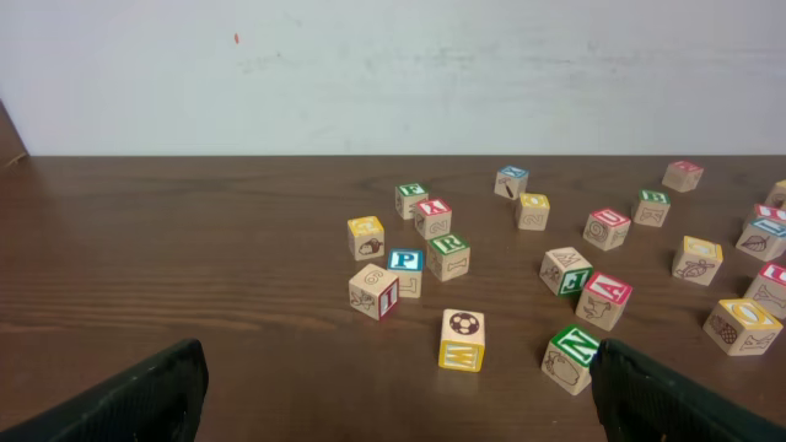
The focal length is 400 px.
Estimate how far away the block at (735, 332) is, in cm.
29.5
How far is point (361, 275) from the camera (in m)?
0.331
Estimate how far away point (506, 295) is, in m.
0.357
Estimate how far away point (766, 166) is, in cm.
60.1
